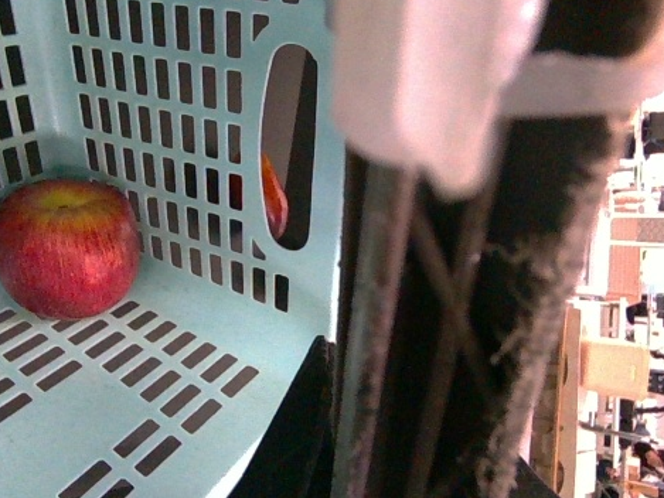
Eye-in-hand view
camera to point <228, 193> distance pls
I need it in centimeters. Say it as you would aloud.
Twenty-nine centimetres.
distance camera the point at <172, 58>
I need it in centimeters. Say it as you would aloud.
Twenty-seven centimetres.
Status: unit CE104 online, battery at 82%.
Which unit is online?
CE104
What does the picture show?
A close-up view of a red apple in a pale blue slotted plastic basket, with a dark, blurry gripper part in front and a cluttered room at the right.
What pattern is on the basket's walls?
They have rows of small rectangular slots.
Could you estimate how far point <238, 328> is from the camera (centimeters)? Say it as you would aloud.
Thirty-two centimetres.
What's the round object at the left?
It's a red apple with a yellowish patch on top.
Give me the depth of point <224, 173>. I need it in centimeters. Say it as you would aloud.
Twenty-eight centimetres.
